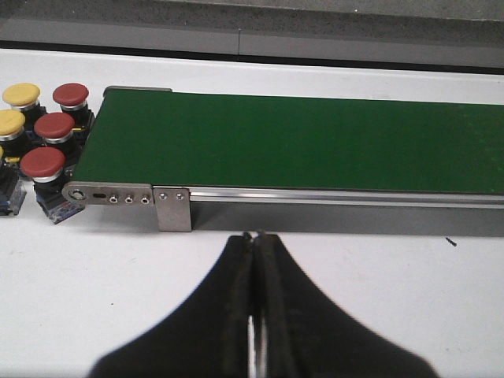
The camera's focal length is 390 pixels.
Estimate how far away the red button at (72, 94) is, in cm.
42.4
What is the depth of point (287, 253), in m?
0.104
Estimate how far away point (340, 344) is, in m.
0.064
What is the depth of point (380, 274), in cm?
39.0
